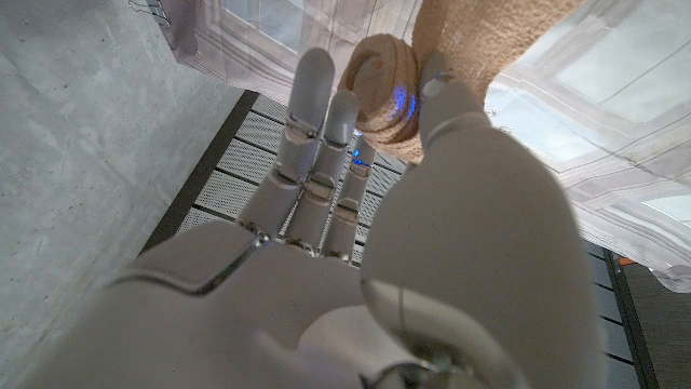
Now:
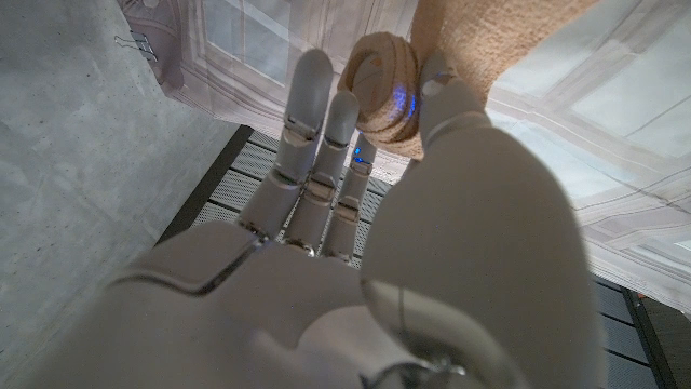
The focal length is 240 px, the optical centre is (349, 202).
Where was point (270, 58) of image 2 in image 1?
[284, 26]
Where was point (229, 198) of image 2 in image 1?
[236, 167]
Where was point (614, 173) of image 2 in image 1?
[592, 137]
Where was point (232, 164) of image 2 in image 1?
[237, 133]
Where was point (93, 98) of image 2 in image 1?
[108, 64]
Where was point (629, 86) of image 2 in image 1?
[605, 57]
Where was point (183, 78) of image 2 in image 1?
[196, 44]
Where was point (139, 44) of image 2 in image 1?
[153, 9]
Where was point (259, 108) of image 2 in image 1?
[272, 75]
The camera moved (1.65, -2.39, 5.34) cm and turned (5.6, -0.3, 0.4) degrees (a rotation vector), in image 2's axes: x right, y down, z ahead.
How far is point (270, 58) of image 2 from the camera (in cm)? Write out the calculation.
In image 1: (284, 26)
Lens distortion: small, but non-square pixels can throw off triangulation
Depth by eye ≈ 39.4 cm
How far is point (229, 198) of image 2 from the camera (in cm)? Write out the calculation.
In image 1: (236, 167)
Lens distortion: small
Corrected for the turn = (236, 167) rotated by (-5.6, 0.3, -0.4) degrees = (238, 192)
Disparity in x = 238 − 229 = 9 px, too small to triangulate
Depth by eye ≈ 118.1 cm
